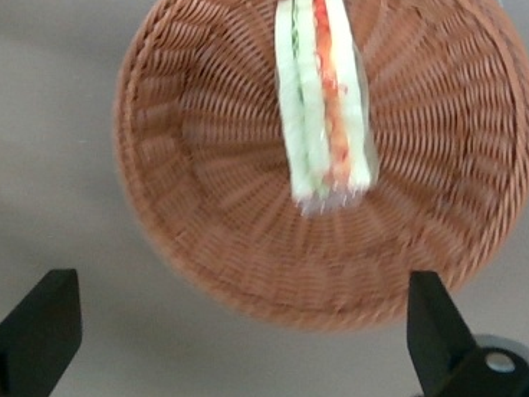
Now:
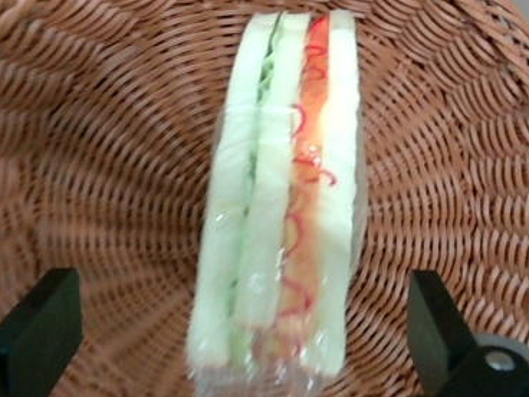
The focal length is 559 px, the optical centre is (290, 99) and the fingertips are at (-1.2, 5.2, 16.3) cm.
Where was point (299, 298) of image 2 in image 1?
[340, 153]
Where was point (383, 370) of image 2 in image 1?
[432, 195]
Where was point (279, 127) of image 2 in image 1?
[310, 68]
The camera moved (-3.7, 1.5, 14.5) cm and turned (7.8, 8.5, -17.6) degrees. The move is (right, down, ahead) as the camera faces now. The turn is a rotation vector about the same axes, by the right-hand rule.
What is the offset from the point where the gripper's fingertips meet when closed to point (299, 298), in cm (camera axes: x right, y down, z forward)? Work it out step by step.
Same point in image 1: (340, 153)
Lens distortion: small
Without the rotation = (340, 153) rotated by (-7.8, -8.5, 17.6) degrees = (227, 230)
Disparity in x = 227 - 299 = -72 px
Pixels from centre = 227 - 290 = -63 px
Depth = (focal length · move right - pixels from centre · move ahead) / disparity = (559 · (-3.7) - (-63) · 14.5) / (-72) = (-2068.3 - (-913.5)) / (-72) = -1154.8 / (-72) = 16.0 cm
Right of the camera = (x - centre x) · depth / focal length = (299 - 290) · 16.0 / 559 = 0.3 cm
Down from the camera = (y - centre y) · depth / focal length = (298 - 99) · 16.0 / 559 = 5.7 cm
From the fingertips = (right, down, depth) - fingertips = (0.3, 5.7, 16.0) - (-1.2, 5.2, 16.3) = (1.5, 0.5, -0.3) cm
Between the fingers? yes
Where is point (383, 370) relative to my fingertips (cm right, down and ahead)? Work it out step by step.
Same point in image 1: (432, 195)
Lens distortion: small
Without the rotation = (432, 195) rotated by (-7.8, -8.5, 17.6) degrees = (304, 299)
Disparity in x = 304 - 383 = -79 px
Pixels from centre = 304 - 290 = 14 px
Depth = (focal length · move right - pixels from centre · move ahead) / disparity = (559 · (-3.7) - 14 · 14.5) / (-79) = (-2068.3 - 203) / (-79) = -2271.3 / (-79) = 28.8 cm
Right of the camera = (x - centre x) · depth / focal length = (383 - 290) · 28.8 / 559 = 4.8 cm
Down from the camera = (y - centre y) · depth / focal length = (370 - 99) · 28.8 / 559 = 14.0 cm
From the fingertips = (right, down, depth) - fingertips = (4.8, 14.0, 28.8) - (-1.2, 5.2, 16.3) = (6.0, 8.8, 12.5) cm
Between the fingers? no
